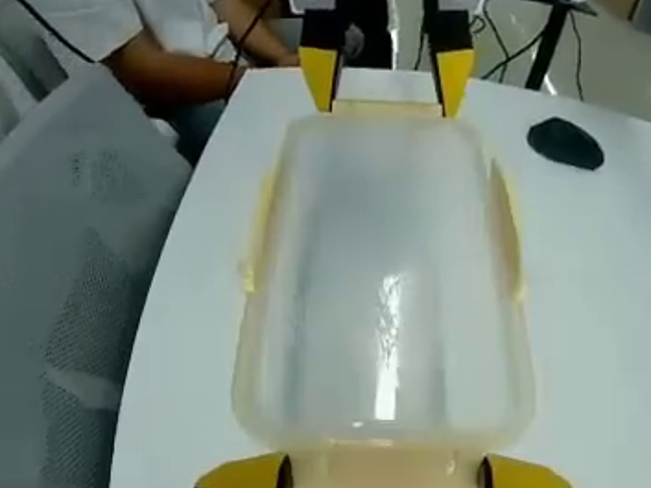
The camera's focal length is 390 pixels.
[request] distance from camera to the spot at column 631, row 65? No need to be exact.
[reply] 215cm.
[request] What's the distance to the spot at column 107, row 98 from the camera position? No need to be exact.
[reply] 32cm.
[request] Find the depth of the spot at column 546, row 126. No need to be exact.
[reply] 40cm.
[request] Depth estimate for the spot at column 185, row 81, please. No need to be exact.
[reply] 63cm.
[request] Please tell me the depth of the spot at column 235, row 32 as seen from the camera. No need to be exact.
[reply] 80cm.
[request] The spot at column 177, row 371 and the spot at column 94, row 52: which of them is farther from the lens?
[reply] The spot at column 94, row 52.
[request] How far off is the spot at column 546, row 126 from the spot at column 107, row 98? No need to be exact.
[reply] 49cm.
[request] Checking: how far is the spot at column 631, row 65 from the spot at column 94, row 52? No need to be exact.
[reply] 344cm.
